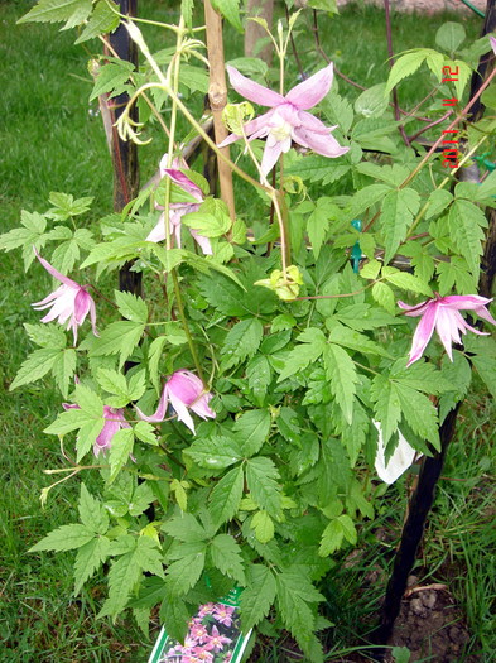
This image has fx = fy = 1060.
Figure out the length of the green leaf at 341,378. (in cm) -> 4 cm
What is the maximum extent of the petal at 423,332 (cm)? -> 4 cm
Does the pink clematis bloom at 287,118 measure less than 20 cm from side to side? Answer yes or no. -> Yes
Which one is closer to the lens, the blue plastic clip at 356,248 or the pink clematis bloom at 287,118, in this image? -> The pink clematis bloom
